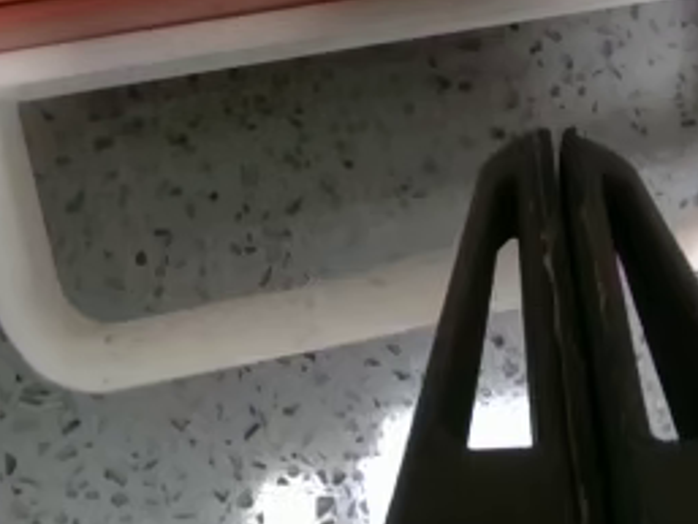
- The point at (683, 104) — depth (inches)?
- 7.3 inches
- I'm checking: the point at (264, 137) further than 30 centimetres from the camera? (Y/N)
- N
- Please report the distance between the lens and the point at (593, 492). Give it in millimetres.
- 77 millimetres
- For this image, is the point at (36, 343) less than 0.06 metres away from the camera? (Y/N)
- N
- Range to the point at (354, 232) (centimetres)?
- 18.8 centimetres
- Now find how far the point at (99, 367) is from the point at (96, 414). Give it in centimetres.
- 5.0 centimetres
